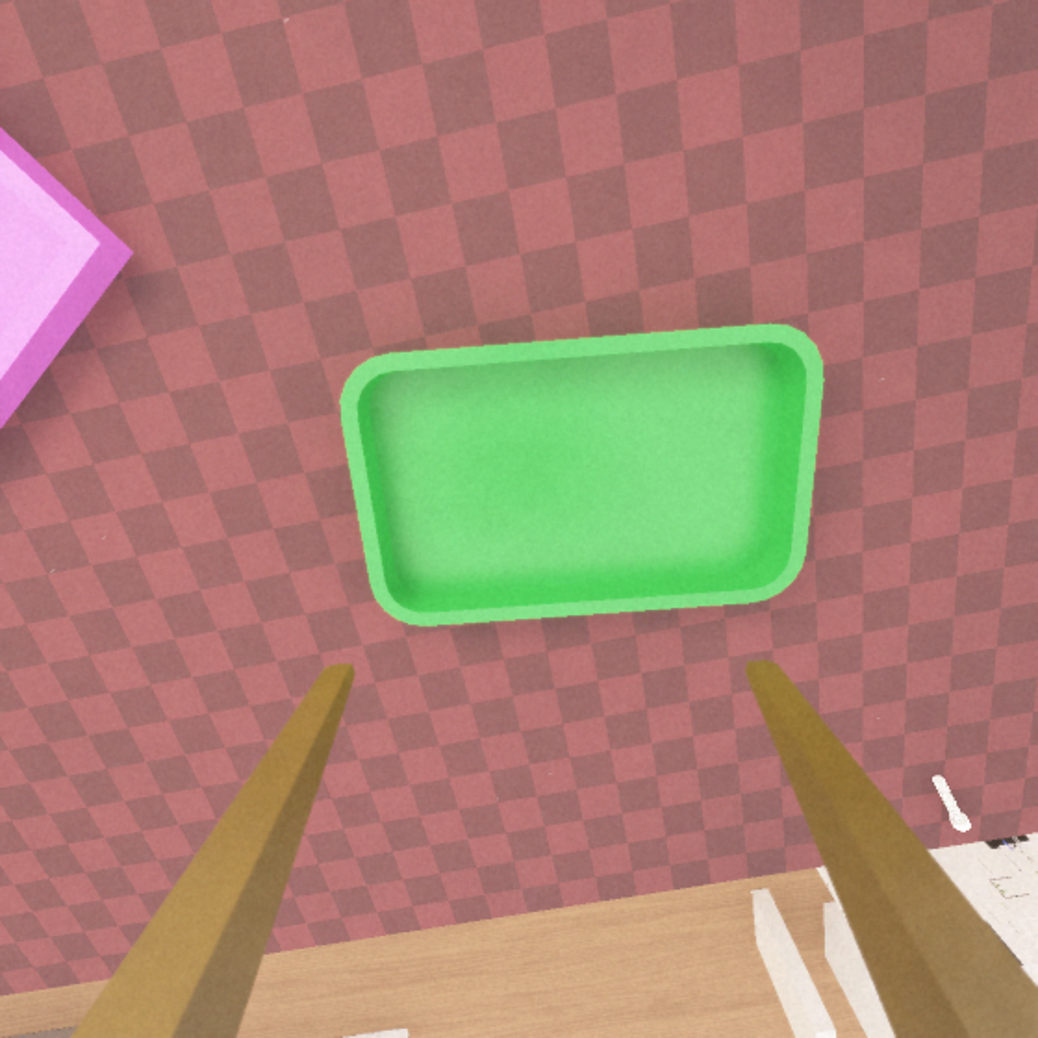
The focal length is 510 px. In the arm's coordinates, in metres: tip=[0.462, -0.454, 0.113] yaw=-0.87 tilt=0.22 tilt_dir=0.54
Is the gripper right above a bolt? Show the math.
Bolt: at (951, 805)
Going straight down, the gripper lands at: (531, 527)
Error right in the picture ≈ 0.211 m
Error up in the picture ≈ -0.156 m
Picture right, in the arm's axes = (cos(yaw), sin(yaw)) = (cos(-0.87), sin(-0.87)) = (0.645, -0.764)
Picture up, in the arm's axes = (-sin(yaw), cos(yaw)) = (0.764, 0.645)
Move = error right * picture right + error up * picture up = 0.211 * (0.645, -0.764) + (-0.156) * (0.764, 0.645) = (0.017, -0.262) m
Goal = tip + move = (0.462, -0.454) + (0.017, -0.262) = (0.479, -0.716) m
Distance to move = sqrt(0.017^2 + (-0.262)^2) = 0.263 m
Lined up (within 0.02 m)? 0.263 >= 0.02, so no
